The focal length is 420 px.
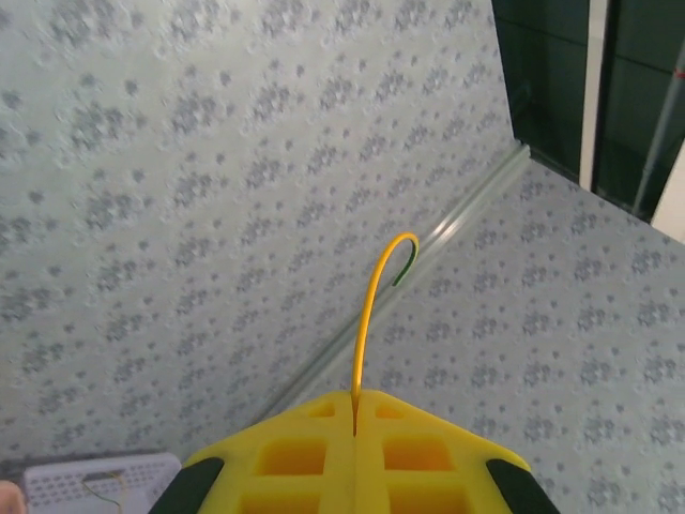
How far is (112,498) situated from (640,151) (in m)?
3.312

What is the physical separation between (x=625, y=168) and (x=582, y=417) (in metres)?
2.954

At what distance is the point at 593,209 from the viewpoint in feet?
2.478

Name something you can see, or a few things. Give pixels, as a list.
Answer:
- yellow cable (367, 311)

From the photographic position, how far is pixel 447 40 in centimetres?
56.3

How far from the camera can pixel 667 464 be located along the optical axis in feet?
1.954

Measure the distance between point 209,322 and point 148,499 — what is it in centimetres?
35.3

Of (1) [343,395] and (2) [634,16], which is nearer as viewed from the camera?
(1) [343,395]

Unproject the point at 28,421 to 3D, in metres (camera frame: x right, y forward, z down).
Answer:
(-0.399, 0.519, 0.204)

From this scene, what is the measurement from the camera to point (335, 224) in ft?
2.153

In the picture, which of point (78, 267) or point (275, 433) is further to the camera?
point (78, 267)

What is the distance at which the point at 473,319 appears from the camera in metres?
0.783

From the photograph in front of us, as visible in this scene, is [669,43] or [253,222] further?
[669,43]

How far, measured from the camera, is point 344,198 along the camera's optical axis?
0.633 m

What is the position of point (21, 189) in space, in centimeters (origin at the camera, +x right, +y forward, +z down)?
(-28.3, 36.0, -6.0)

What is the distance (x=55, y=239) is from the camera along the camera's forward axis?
0.404 metres

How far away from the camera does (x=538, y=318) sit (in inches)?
28.93

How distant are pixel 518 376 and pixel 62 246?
27.04 inches
